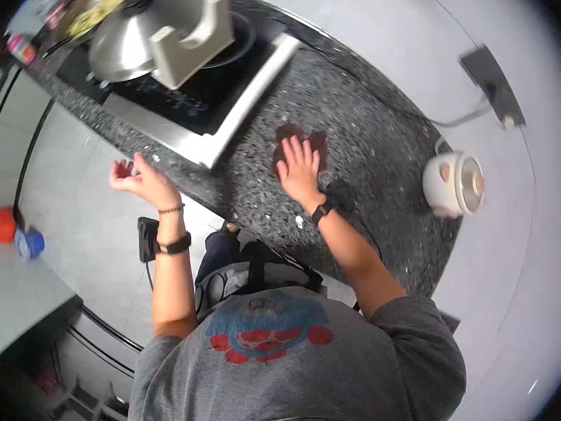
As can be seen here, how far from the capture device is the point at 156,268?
0.295 m

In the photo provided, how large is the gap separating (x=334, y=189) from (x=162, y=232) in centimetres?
34.5

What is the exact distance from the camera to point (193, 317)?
30.0cm

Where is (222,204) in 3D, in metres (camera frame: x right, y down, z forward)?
(-0.138, -0.014, 0.503)

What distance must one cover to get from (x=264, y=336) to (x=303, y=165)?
39.3 centimetres

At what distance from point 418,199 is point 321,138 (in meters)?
0.413

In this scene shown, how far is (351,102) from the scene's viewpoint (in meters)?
0.564

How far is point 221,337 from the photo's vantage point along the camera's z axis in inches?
7.82

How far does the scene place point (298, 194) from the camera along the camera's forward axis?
47.9 cm

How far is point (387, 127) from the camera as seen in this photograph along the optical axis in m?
0.595

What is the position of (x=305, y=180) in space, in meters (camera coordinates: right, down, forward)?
(0.057, -0.068, 0.486)

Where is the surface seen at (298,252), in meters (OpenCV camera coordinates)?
(0.047, 0.109, 0.548)

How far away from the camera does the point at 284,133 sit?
1.711 feet

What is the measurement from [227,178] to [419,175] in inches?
24.70

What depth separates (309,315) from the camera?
0.771 feet

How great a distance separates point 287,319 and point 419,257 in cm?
64.7

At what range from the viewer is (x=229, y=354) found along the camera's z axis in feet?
0.574

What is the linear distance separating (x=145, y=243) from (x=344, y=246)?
14.52 inches
